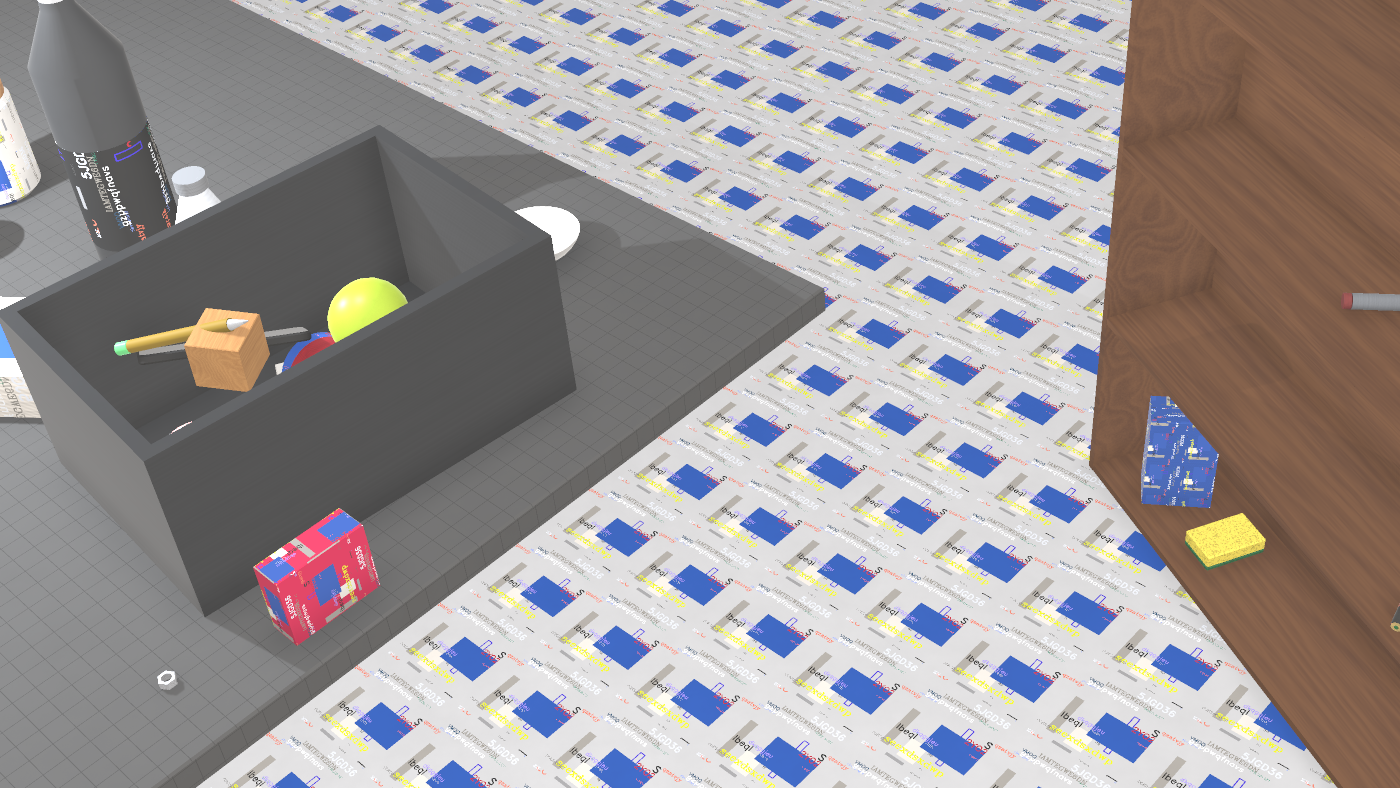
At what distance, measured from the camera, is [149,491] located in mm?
1304

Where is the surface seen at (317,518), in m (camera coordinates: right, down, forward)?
(-0.312, 0.101, 1.413)

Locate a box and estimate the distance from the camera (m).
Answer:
(317,576), 1.332 m

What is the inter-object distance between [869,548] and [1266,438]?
59.1 centimetres

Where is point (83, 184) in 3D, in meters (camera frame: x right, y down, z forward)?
(-0.591, -0.201, 1.661)

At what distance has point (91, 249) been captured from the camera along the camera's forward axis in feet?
5.862

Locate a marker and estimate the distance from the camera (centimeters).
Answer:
(174, 336), 142.2 centimeters

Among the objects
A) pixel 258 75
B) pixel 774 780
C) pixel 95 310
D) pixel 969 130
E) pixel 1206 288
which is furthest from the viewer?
pixel 969 130

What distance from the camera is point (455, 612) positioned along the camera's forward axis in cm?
248.4

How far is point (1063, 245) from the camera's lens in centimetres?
302.9

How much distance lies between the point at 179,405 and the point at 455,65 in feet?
7.267

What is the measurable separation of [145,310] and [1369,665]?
1615 millimetres

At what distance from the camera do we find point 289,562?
1319 mm

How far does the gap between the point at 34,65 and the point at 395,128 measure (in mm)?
428

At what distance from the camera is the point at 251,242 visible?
60.98 inches

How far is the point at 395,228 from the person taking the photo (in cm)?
165.4

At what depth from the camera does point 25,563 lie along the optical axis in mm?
1442

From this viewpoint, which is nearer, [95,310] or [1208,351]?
[95,310]

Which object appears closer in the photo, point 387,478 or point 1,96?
point 387,478
